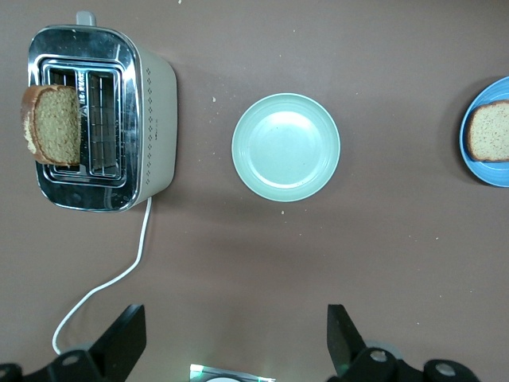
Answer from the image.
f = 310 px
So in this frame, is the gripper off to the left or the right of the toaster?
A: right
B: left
A
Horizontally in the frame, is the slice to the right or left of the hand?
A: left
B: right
A
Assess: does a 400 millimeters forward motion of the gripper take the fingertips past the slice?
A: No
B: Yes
B
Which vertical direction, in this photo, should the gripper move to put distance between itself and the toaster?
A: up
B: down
B
